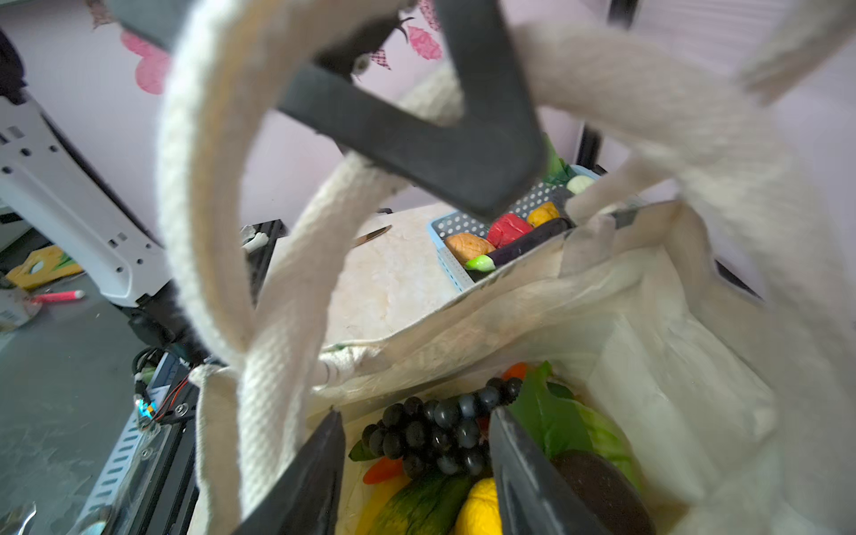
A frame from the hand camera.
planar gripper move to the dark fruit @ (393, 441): Left 1.5cm and down 14.0cm
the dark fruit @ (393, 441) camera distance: 23.5cm
